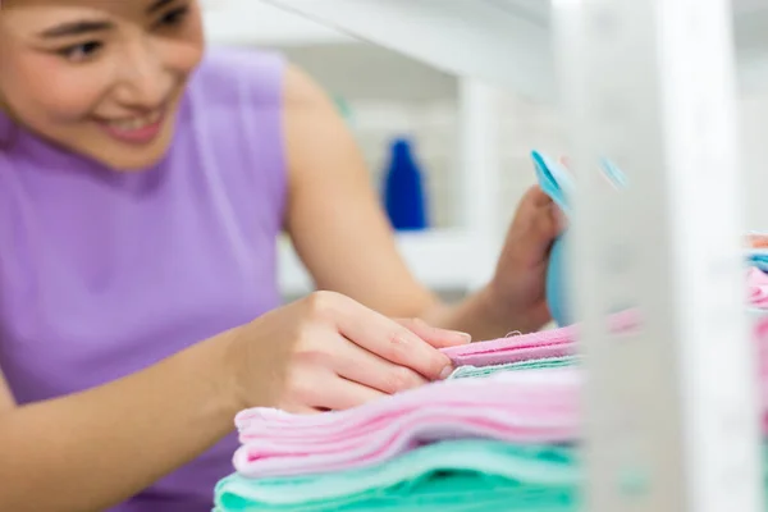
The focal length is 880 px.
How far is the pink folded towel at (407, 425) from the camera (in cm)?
31.3
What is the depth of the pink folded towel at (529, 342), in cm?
39.2
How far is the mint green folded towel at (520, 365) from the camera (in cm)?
37.0
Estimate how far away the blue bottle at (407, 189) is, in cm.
128.1
